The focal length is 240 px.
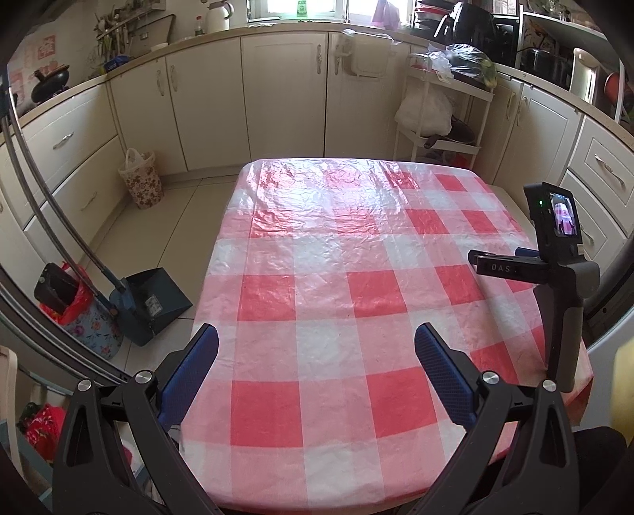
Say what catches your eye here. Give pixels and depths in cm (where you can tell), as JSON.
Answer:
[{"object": "red bag", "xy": [82, 300]}, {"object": "patterned basket", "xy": [140, 182], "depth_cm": 94.9}, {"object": "dark dustpan", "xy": [156, 303], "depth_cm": 68.2}]

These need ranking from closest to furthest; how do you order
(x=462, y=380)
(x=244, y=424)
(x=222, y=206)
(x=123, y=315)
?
(x=462, y=380), (x=244, y=424), (x=123, y=315), (x=222, y=206)

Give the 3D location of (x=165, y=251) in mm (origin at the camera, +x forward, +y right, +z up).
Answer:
(865, -615, 22)

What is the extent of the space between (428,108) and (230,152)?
944 mm

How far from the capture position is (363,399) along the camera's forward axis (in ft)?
0.558

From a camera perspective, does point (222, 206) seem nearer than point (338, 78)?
No

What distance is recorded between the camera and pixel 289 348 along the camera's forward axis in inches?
7.89

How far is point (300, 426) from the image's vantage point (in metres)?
0.153

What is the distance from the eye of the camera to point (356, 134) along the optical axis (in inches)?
41.87

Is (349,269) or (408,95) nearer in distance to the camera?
(349,269)

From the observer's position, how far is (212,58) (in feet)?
2.393

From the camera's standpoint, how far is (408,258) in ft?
0.923

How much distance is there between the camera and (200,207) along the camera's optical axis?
3.463 feet

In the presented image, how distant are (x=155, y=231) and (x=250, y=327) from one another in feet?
3.323

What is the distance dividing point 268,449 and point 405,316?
17.3 cm

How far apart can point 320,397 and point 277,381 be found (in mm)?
38

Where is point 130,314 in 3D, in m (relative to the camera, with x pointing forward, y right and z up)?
(0.520, -0.509, -0.158)

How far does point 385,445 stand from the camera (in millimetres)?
141
